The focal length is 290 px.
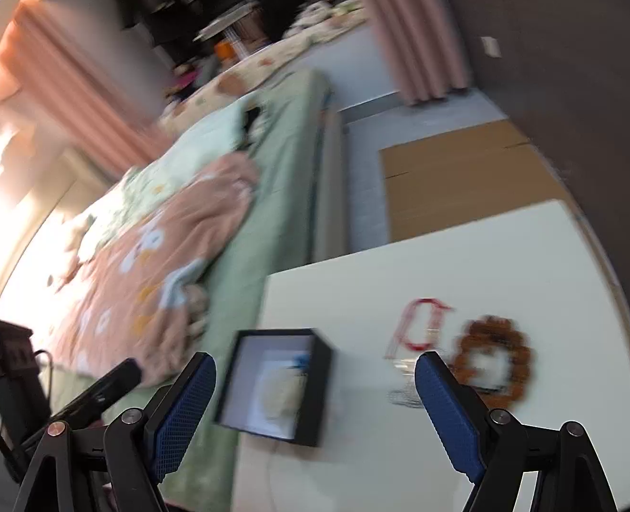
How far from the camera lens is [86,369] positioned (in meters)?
0.498

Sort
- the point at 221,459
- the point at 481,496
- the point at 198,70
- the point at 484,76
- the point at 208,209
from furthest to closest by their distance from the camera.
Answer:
the point at 198,70
the point at 484,76
the point at 208,209
the point at 221,459
the point at 481,496

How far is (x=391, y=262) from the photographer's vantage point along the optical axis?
1.177ft

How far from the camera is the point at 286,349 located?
0.307m

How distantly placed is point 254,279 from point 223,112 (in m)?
0.743

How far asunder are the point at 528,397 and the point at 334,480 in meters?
0.200

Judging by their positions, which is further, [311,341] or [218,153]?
[218,153]

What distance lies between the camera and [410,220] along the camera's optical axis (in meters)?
0.982

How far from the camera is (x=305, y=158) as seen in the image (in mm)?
793

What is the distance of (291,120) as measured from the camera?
88.2cm

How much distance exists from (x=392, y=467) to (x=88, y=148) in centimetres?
260.2

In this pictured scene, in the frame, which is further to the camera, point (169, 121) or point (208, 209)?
point (169, 121)

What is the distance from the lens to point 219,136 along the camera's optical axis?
2.741ft

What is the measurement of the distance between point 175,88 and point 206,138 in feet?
5.349

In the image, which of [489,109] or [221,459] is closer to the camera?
[221,459]

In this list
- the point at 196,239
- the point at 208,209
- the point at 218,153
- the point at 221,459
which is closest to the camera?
the point at 221,459

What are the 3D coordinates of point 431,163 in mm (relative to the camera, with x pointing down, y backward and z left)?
(-389, -1108, -480)

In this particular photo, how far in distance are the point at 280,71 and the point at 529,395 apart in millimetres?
1766

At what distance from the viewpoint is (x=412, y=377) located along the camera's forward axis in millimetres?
260

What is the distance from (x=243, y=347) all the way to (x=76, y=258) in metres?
1.355

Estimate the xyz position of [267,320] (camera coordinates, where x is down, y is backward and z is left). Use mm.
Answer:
(89, -398, 66)

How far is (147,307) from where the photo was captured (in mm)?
440

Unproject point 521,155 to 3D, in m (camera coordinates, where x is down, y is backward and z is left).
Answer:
(-0.412, -0.897, -0.802)
